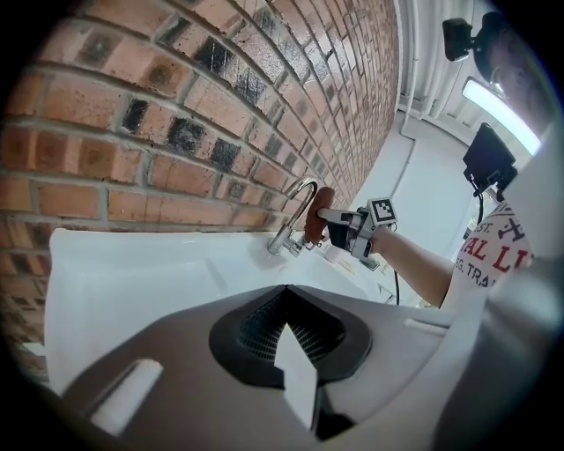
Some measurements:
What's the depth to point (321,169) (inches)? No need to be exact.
about 19in
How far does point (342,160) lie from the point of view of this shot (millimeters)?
about 599mm
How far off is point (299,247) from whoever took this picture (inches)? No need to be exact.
about 16in
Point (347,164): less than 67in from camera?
yes
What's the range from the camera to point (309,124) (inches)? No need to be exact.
about 12in
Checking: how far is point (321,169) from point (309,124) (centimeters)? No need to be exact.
about 21cm
